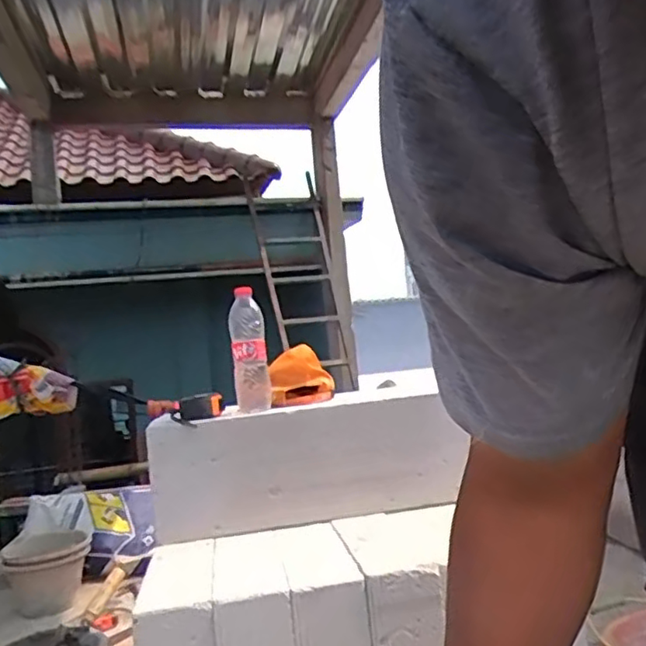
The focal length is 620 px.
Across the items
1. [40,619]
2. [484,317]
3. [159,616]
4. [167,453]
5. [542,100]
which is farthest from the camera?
[40,619]

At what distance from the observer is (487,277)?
0.828 ft

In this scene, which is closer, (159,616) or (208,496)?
(159,616)

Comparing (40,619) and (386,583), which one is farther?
(40,619)

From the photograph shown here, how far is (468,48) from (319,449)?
961mm

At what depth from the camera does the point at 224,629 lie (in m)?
0.77

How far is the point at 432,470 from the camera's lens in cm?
111.9

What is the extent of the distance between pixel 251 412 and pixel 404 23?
952mm

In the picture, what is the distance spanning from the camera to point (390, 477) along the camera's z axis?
1.12 metres

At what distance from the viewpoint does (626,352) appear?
0.31 metres

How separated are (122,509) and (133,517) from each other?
0.172ft

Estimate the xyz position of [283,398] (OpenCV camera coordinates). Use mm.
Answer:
(-74, 142, 1171)

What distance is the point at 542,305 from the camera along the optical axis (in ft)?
0.84

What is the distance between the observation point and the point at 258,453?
3.613 feet

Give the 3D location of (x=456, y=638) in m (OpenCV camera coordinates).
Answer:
(0.092, 0.218, 0.431)

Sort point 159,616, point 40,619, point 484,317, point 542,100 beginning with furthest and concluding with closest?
1. point 40,619
2. point 159,616
3. point 484,317
4. point 542,100

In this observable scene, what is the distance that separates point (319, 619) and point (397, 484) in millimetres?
355

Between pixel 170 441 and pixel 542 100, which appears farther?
pixel 170 441

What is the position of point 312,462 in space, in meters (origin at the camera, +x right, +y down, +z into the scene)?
(-0.019, 0.248, 1.112)

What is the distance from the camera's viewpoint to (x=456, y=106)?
223 millimetres

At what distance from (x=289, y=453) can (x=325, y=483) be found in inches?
3.28

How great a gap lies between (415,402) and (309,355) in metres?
0.23

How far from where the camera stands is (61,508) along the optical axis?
227.4 cm
